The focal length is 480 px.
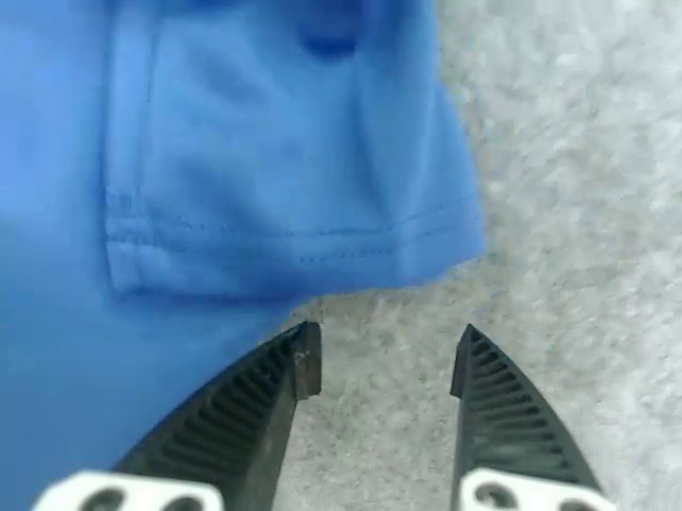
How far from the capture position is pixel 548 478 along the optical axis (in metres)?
0.078

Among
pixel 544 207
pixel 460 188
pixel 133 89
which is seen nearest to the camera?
pixel 133 89

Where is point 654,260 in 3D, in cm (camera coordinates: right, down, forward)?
(10.5, 0.1, 16.6)

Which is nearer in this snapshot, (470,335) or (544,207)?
(470,335)

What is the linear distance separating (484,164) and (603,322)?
7.3 centimetres

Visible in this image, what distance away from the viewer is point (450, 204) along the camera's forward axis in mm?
130

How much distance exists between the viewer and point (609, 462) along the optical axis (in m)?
0.187

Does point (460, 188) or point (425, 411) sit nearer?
point (460, 188)

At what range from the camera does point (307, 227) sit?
4.65 inches

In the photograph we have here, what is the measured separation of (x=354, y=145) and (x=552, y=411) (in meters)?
0.075

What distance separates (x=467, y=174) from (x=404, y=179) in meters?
0.021

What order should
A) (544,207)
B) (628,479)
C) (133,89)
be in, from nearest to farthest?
(133,89), (544,207), (628,479)

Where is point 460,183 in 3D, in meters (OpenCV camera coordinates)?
(0.030, -0.020, 0.131)

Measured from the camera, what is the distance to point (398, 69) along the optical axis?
117 mm

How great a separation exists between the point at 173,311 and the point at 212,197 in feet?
0.118

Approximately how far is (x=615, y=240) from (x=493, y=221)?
4.3 centimetres

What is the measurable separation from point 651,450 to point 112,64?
0.734 ft

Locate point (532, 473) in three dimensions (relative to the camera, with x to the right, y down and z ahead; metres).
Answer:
(0.030, 0.036, 0.079)

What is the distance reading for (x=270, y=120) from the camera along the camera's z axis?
0.379 ft

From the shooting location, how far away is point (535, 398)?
0.099 metres

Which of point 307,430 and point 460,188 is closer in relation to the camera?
point 460,188

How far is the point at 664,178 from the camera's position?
0.522 ft

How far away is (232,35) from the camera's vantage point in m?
0.112
